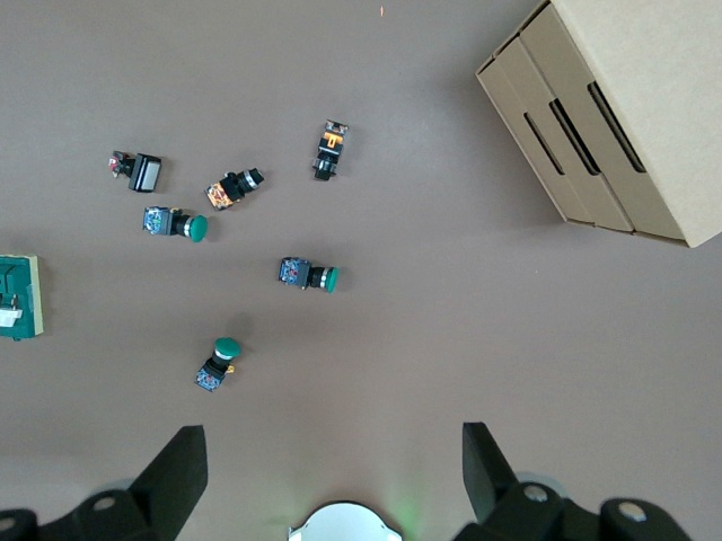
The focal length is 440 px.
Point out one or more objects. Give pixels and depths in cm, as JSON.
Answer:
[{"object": "switch", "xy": [20, 296], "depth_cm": 61.7}]

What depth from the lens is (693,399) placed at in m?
0.67

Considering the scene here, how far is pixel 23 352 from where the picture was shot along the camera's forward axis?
26.25 inches

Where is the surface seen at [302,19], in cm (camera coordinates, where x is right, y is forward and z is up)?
(-7.9, 56.5, 33.0)

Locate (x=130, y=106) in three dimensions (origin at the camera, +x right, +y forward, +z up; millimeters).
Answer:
(-318, 590, 226)

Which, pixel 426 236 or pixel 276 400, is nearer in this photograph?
pixel 426 236

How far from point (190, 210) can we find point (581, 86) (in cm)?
50.4

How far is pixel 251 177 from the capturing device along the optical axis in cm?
58.5

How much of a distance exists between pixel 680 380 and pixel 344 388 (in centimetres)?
51.5

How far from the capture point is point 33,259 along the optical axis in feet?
2.06

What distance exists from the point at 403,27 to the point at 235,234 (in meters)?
0.36

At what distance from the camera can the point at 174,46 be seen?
0.57 metres

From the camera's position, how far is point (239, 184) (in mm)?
588

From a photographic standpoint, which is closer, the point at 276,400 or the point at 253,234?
the point at 253,234

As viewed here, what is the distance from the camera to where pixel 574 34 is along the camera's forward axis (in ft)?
1.11

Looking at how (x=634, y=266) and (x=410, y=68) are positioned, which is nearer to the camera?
(x=410, y=68)

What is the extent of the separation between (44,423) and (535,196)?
2.727 feet

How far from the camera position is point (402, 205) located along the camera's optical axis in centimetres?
61.3
